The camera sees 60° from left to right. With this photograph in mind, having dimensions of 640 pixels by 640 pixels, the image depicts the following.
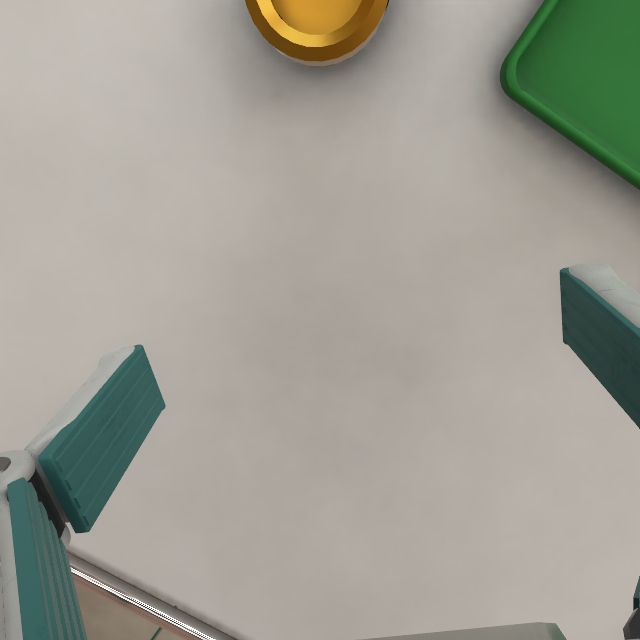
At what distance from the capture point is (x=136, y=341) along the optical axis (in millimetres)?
252

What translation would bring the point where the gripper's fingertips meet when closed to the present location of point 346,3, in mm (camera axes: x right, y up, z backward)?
(1, 117, -19)

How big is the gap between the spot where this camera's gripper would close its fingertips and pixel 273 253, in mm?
79

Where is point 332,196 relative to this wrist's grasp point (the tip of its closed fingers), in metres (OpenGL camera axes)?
(-0.003, 0.059, -0.055)

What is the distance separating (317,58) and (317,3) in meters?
0.022

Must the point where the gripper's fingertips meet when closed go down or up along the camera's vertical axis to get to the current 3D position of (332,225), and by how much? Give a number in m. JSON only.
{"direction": "up", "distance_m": 0.048}

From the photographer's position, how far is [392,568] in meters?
0.285

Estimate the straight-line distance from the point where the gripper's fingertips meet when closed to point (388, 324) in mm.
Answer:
74

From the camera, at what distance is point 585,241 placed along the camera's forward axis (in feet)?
0.743

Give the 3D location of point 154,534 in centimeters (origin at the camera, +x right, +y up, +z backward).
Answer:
(-8.5, -11.1, -28.7)

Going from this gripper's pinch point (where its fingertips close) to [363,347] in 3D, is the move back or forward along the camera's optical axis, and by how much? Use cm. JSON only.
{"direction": "forward", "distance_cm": 7.5}

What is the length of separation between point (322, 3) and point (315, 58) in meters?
0.023

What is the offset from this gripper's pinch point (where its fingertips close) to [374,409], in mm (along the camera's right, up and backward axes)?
(17, -32, -84)

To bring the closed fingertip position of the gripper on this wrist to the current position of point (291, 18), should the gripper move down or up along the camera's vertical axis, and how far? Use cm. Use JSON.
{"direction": "up", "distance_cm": 11.4}

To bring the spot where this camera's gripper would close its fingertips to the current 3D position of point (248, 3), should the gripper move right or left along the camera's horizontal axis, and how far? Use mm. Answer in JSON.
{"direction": "left", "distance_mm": 32}

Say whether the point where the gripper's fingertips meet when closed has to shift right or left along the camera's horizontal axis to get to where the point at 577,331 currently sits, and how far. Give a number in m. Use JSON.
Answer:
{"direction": "right", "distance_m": 0.064}

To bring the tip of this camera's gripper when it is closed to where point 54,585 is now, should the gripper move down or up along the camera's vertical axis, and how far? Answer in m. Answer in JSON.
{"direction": "down", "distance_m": 0.039}

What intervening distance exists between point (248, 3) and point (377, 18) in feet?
0.139

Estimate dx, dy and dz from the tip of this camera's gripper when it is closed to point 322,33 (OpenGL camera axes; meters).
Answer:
(-0.008, 0.109, -0.022)

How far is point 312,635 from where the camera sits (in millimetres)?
302
